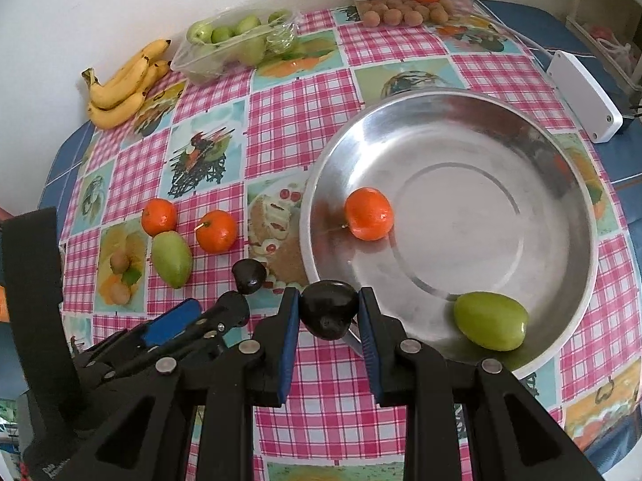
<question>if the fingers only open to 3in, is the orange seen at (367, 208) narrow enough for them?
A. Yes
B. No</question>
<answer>A</answer>
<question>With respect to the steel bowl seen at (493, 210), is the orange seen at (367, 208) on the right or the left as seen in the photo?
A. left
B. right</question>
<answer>A</answer>
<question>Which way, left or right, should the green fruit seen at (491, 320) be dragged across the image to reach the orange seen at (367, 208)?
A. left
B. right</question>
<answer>A</answer>
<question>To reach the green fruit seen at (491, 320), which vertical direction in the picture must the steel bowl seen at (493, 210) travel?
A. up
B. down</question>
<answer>B</answer>
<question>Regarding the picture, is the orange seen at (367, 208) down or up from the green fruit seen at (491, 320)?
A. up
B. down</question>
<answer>A</answer>
